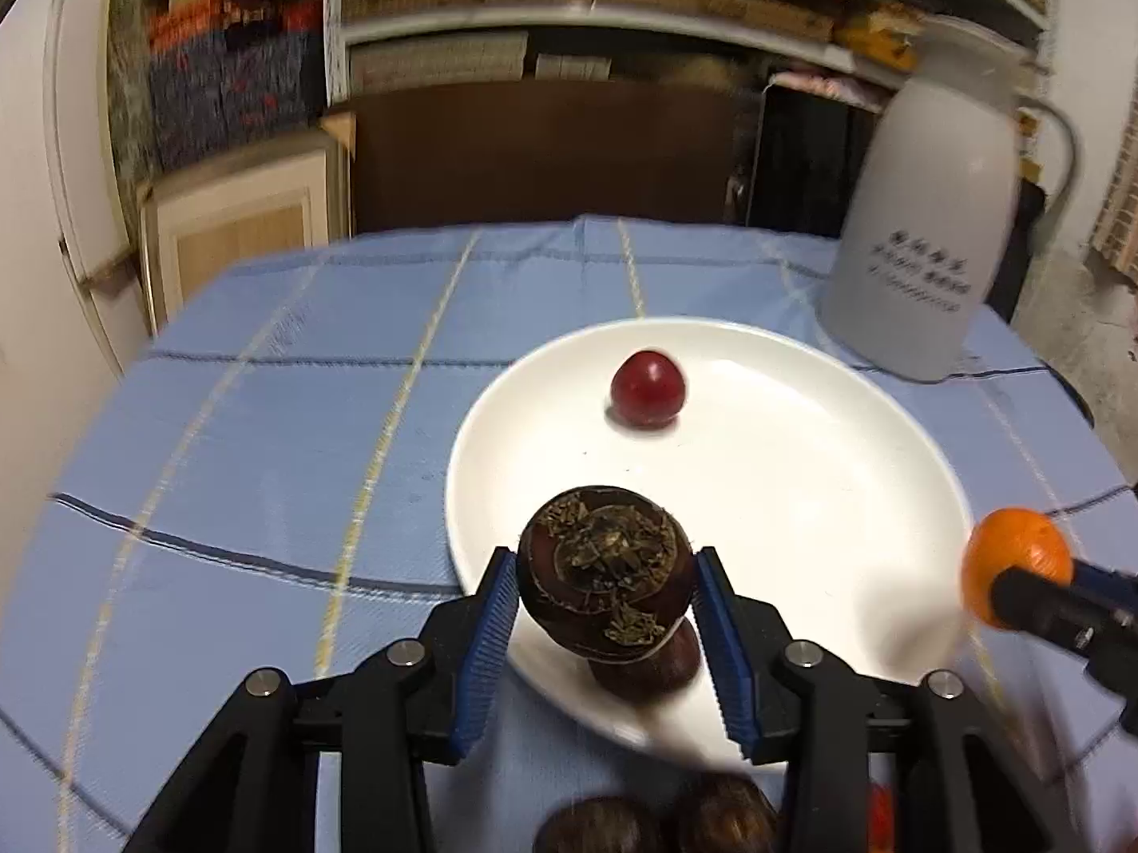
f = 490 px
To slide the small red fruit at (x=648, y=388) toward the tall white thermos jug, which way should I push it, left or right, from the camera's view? Right.
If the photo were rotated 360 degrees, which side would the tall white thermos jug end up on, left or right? Right.
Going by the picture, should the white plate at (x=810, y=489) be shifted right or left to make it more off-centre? Right.
